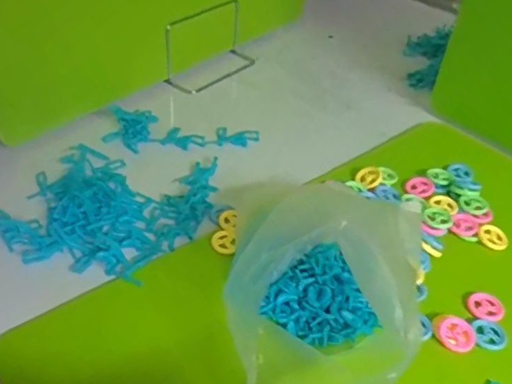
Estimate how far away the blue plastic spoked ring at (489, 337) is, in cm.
42.9
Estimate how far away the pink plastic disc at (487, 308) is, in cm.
45.0
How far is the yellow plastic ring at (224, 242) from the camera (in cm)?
49.5
